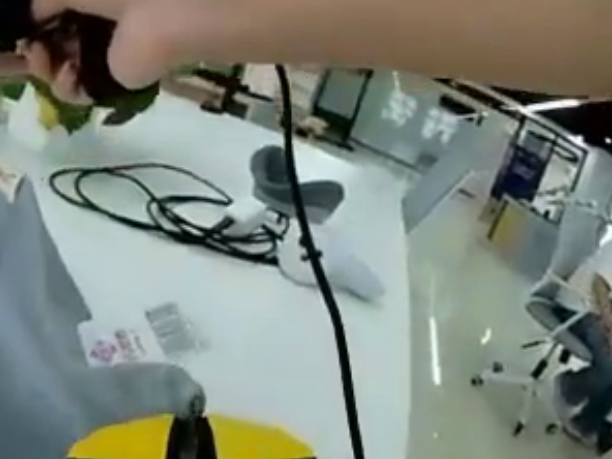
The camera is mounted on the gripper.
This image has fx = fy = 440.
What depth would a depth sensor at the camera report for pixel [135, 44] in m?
0.16
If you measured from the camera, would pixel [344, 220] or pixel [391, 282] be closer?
pixel [391, 282]
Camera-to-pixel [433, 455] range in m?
1.57
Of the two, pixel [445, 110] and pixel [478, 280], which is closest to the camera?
pixel [478, 280]
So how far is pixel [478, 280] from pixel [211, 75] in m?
3.18
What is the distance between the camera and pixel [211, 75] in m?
1.72
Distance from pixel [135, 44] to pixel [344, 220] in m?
0.68
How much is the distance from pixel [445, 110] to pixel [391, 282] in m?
5.84
